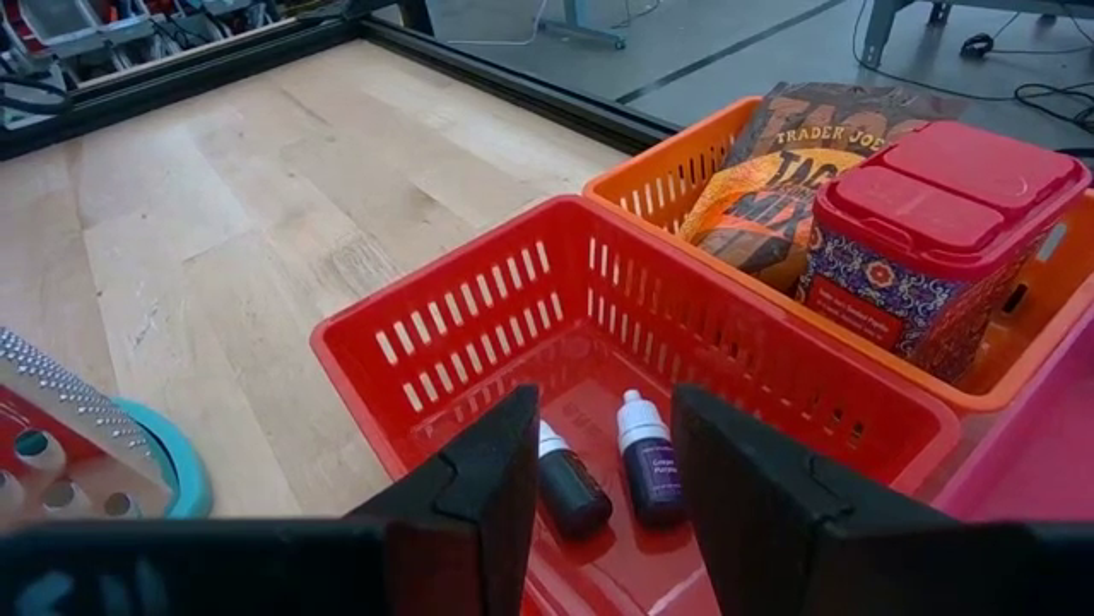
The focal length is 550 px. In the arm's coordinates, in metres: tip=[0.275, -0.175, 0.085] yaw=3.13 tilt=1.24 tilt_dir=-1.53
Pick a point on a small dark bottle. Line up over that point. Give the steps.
Small dark bottle: pixel (646, 452)
Where the gripper would land: (625, 586)
Error right in the image ≈ 0.012 m
Error up in the image ≈ 0.032 m
Image right, in the arm's axes = (cos(yaw), sin(yaw)) = (cos(3.13), sin(3.13)) = (-1.000, 0.012)
Image up, in the arm's axes = (-sin(yaw), cos(yaw)) = (-0.012, -1.000)
Move = error right × image right + error up × image up = 0.012 × (-1.000, 0.012) + 0.032 × (-0.012, -1.000) = (-0.012, -0.032) m
Target = tip + move = (0.275, -0.175) + (-0.012, -0.032) = (0.263, -0.207) m
Distance to move = √((-0.012)² + (-0.032)²) = 0.034 m
Lined up to begin with (within 0.02 m)? 0.034 ≥ 0.02, so no
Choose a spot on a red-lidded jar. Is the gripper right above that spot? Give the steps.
Red-lidded jar: pixel (935, 216)
Where the gripper would land: (625, 586)
Error right in the image ≈ 0.089 m
Error up in the image ≈ 0.051 m
Image right, in the arm's axes = (cos(yaw), sin(yaw)) = (cos(3.13), sin(3.13)) = (-1.000, 0.012)
Image up, in the arm's axes = (-sin(yaw), cos(yaw)) = (-0.012, -1.000)
Move = error right × image right + error up × image up = 0.089 × (-1.000, 0.012) + 0.051 × (-0.012, -1.000) = (-0.090, -0.050) m
Target = tip + move = (0.275, -0.175) + (-0.090, -0.050) = (0.185, -0.225) m
Distance to move = √((-0.090)² + (-0.050)²) = 0.103 m
Lined up (within 0.02 m)? 0.103 ≥ 0.02, so no
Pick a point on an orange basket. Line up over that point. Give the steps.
Orange basket: pixel (652, 187)
Where the gripper would land: (625, 586)
Error right in the image ≈ 0.029 m
Error up in the image ≈ 0.144 m
Image right, in the arm's axes = (cos(yaw), sin(yaw)) = (cos(3.13), sin(3.13)) = (-1.000, 0.012)
Image up, in the arm's axes = (-sin(yaw), cos(yaw)) = (-0.012, -1.000)
Move = error right × image right + error up × image up = 0.029 × (-1.000, 0.012) + 0.144 × (-0.012, -1.000) = (-0.031, -0.144) m
Target = tip + move = (0.275, -0.175) + (-0.031, -0.144) = (0.244, -0.319) m
Distance to move = √((-0.031)² + (-0.144)²) = 0.147 m
Lined up to begin with (within 0.02 m)? 0.147 ≥ 0.02, so no
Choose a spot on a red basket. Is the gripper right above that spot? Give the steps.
Red basket: pixel (568, 307)
Where the gripper would land: (625, 586)
Error right in the image ≈ -0.012 m
Error up in the image ≈ 0.109 m
Image right, in the arm's axes = (cos(yaw), sin(yaw)) = (cos(3.13), sin(3.13)) = (-1.000, 0.012)
Image up, in the arm's axes = (-sin(yaw), cos(yaw)) = (-0.012, -1.000)
Move = error right × image right + error up × image up = -0.012 × (-1.000, 0.012) + 0.109 × (-0.012, -1.000) = (0.011, -0.109) m
Target = tip + move = (0.275, -0.175) + (0.011, -0.109) = (0.286, -0.284) m
Distance to move = √(0.011² + (-0.109)²) = 0.110 m
Lined up (within 0.02 m)? 0.110 ≥ 0.02, so no
